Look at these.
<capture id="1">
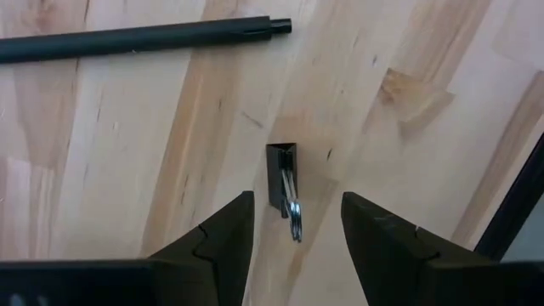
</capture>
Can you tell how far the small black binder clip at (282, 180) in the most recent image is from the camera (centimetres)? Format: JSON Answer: {"answer_cm": 12.3}
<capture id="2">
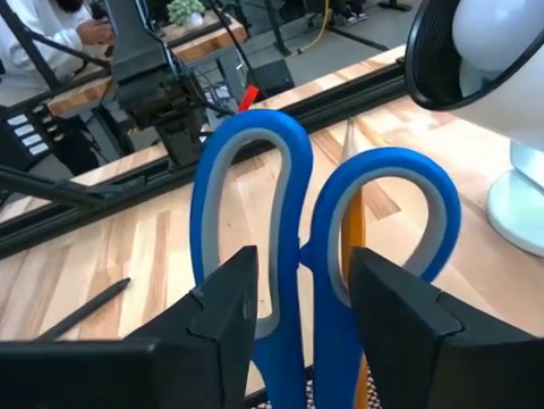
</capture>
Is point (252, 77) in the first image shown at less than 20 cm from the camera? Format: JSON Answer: {"answer": true}
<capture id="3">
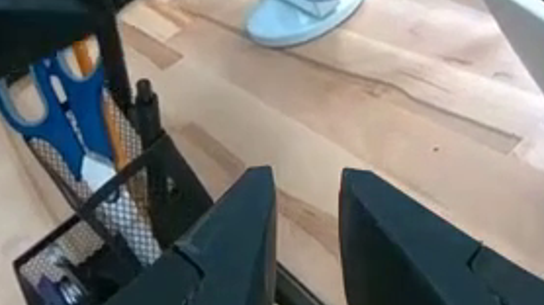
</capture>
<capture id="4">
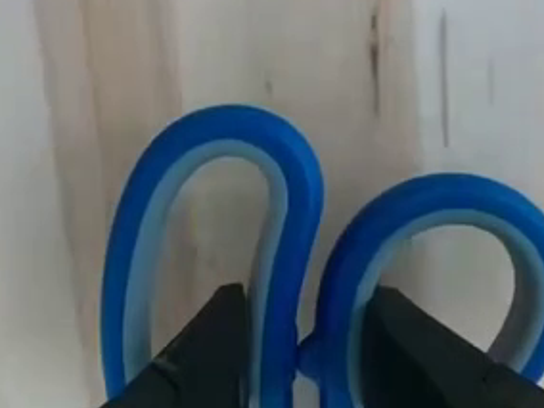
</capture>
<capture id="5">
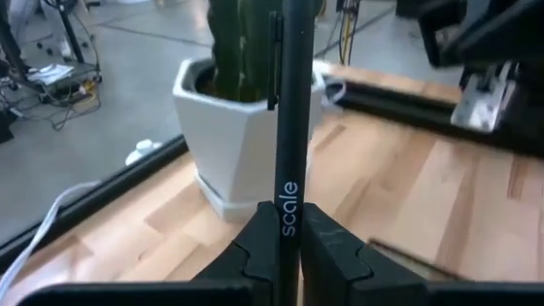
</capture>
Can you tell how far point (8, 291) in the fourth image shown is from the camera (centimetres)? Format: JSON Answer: {"answer_cm": 12.2}
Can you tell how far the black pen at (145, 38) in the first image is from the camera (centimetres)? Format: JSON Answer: {"answer_cm": 10.8}
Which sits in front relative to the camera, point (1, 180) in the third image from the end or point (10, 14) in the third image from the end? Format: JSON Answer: {"answer": "point (10, 14) in the third image from the end"}
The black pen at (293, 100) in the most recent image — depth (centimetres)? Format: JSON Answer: {"answer_cm": 9.8}
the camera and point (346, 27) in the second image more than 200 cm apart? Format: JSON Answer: {"answer": true}
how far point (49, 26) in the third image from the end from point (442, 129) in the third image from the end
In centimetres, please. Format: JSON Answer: {"answer_cm": 22.0}
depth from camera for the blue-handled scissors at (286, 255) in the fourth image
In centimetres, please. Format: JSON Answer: {"answer_cm": 10.3}
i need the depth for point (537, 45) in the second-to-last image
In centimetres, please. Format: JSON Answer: {"answer_cm": 11.2}
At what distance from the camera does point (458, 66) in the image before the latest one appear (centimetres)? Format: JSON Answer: {"answer_cm": 11.3}
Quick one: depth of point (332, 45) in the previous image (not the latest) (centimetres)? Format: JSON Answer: {"answer_cm": 11.4}
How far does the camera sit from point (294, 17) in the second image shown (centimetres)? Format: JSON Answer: {"answer_cm": 392.4}
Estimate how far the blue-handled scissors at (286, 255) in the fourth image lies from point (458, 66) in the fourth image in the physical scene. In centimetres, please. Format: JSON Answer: {"answer_cm": 4.7}
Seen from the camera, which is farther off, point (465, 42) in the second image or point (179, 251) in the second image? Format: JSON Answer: {"answer": "point (179, 251) in the second image"}
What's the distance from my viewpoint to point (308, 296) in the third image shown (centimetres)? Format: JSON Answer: {"answer_cm": 31.2}
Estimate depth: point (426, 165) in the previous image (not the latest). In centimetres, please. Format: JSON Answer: {"answer_cm": 11.5}
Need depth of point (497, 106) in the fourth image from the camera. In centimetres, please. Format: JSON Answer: {"answer_cm": 11.3}
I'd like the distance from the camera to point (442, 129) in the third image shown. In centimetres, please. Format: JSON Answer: {"answer_cm": 36.2}
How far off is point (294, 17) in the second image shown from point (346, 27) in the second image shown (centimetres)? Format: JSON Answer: {"answer_cm": 56.8}
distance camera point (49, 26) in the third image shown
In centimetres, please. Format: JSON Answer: {"answer_cm": 24.7}
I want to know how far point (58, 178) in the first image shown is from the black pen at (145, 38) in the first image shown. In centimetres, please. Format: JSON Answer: {"answer_cm": 7.7}
